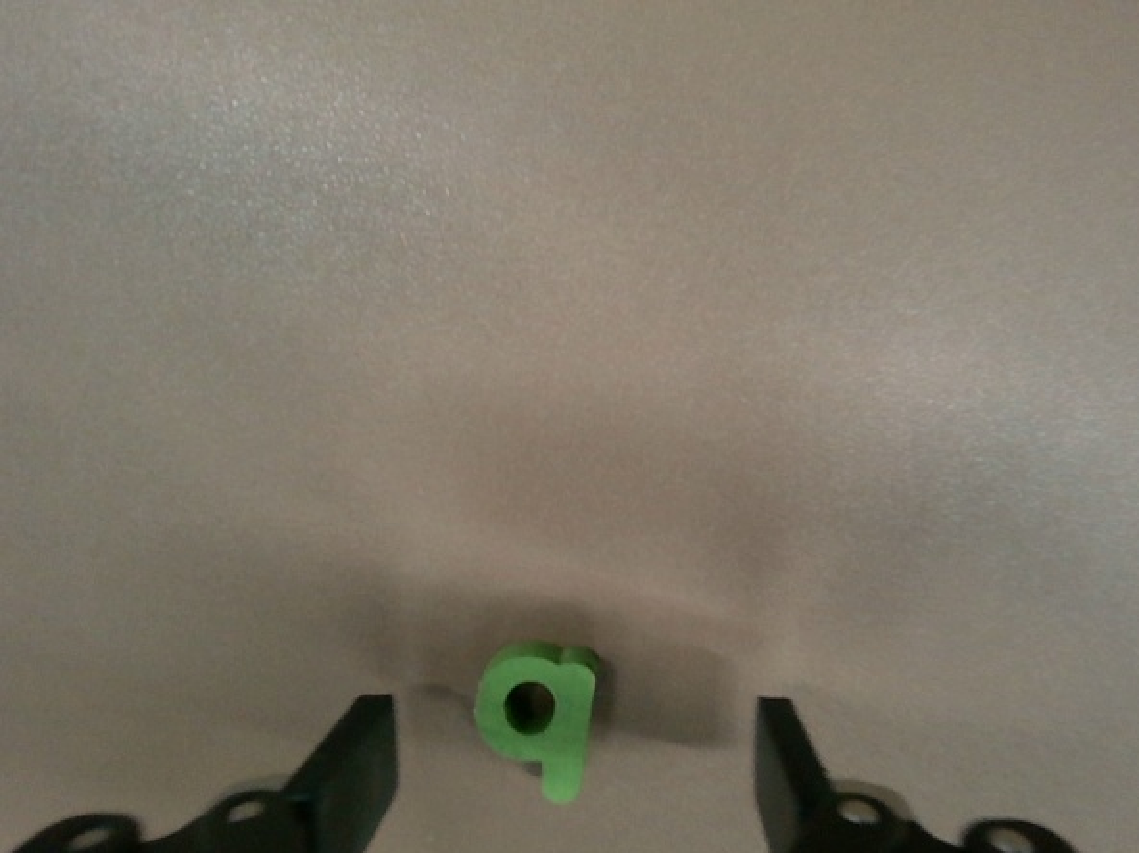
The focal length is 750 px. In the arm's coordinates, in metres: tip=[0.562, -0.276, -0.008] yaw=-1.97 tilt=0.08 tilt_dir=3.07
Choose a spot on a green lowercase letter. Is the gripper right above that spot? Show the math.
Green lowercase letter: at (538, 711)
Going straight down, the gripper lands at: (574, 750)
Error right in the image ≈ -0.007 m
Error up in the image ≈ 0.010 m
Image right, in the arm's axes = (cos(yaw), sin(yaw)) = (cos(-1.97), sin(-1.97)) = (-0.389, -0.921)
Image up, in the arm's axes = (-sin(yaw), cos(yaw)) = (0.921, -0.389)
Move = error right × image right + error up × image up = -0.007 × (-0.389, -0.921) + 0.010 × (0.921, -0.389) = (0.012, 0.003) m
New position = tip + move = (0.562, -0.276) + (0.012, 0.003) = (0.574, -0.273) m
Length of the move = √(0.012² + 0.003²) = 0.012 m
Lined up (within 0.02 m)? 0.012 < 0.02, so yes
